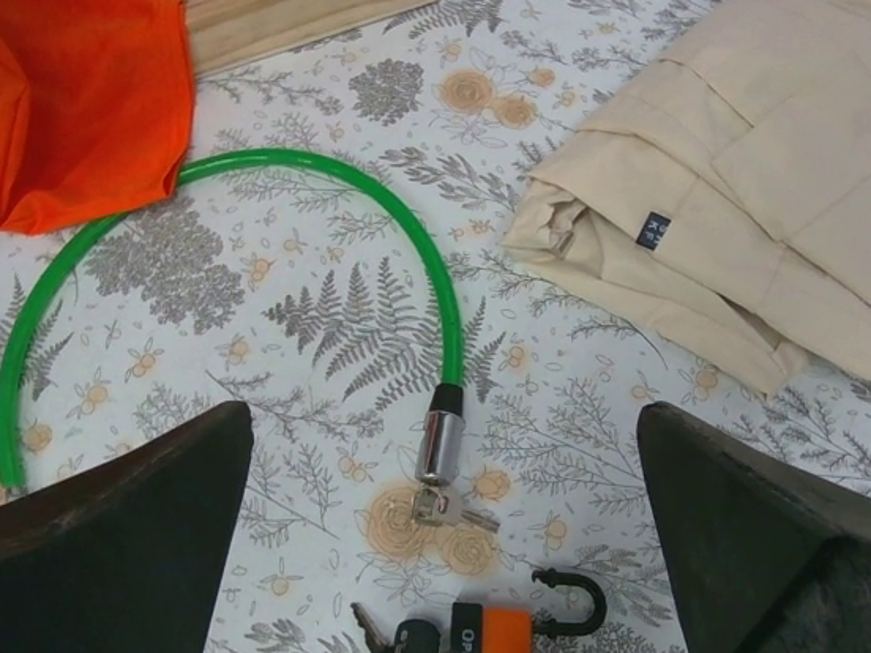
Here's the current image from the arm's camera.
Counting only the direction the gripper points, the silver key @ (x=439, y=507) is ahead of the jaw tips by 9.0 cm.
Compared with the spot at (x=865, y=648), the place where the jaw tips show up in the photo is higher.
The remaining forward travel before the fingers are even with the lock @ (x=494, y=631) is 2.5 cm.
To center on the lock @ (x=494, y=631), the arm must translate right.
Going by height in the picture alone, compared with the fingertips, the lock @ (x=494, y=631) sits lower.
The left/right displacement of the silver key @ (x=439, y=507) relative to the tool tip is 0.4 cm left.
